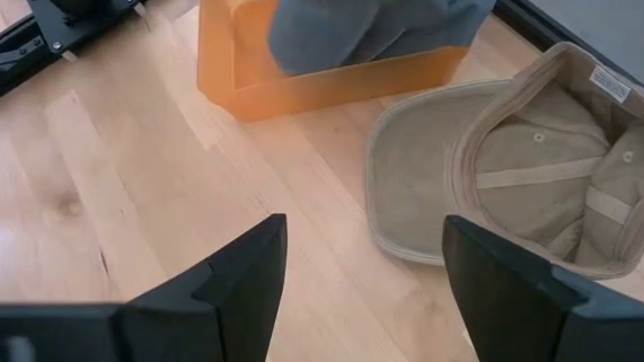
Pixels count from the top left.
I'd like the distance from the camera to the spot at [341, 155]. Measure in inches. 14.7in
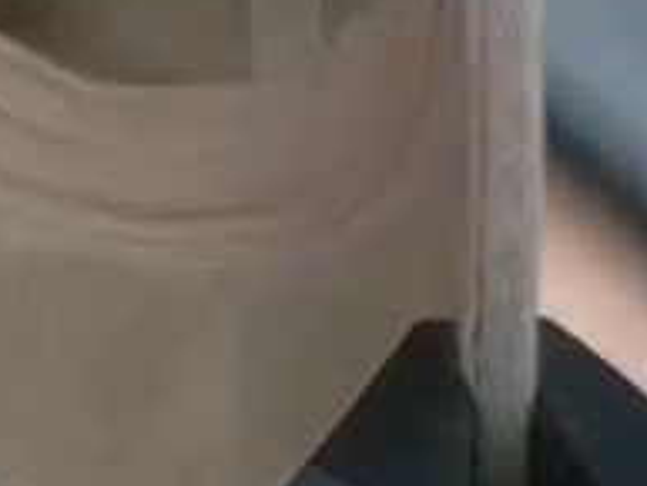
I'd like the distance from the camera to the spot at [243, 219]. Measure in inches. 6.4in
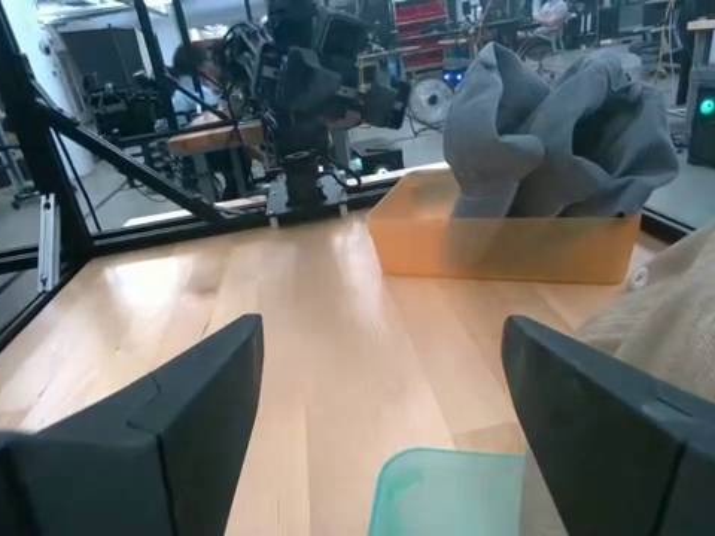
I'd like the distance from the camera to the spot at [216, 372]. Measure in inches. 3.1in
